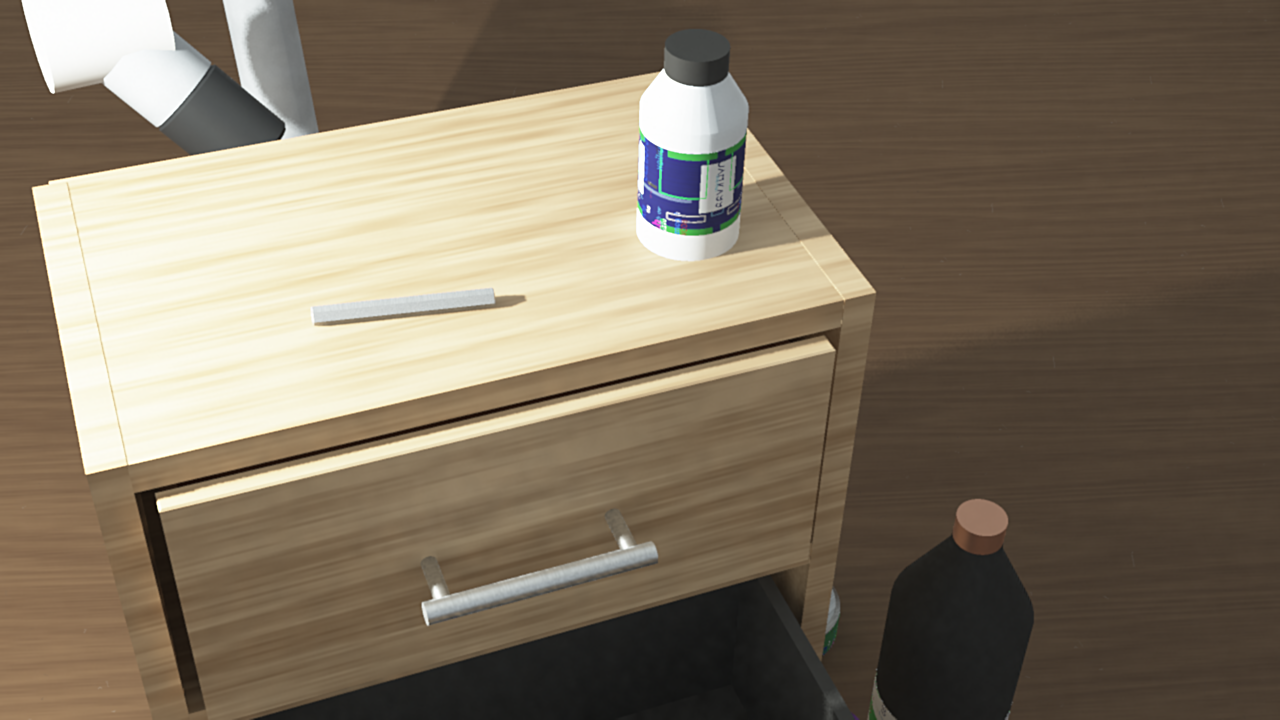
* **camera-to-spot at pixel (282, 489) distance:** 71cm
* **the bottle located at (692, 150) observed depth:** 76cm
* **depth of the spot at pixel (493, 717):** 96cm
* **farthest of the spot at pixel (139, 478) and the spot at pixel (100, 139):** The spot at pixel (100, 139)
